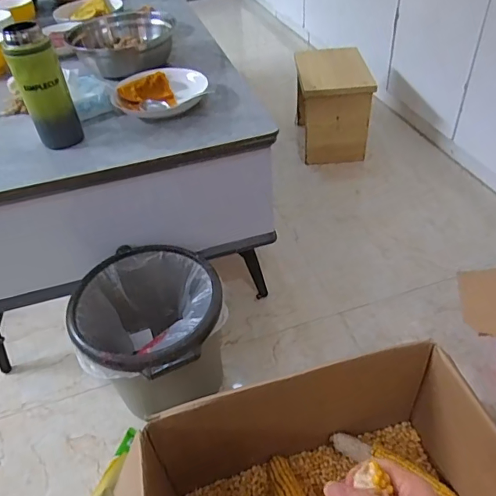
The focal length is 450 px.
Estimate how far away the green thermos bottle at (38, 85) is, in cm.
77.9
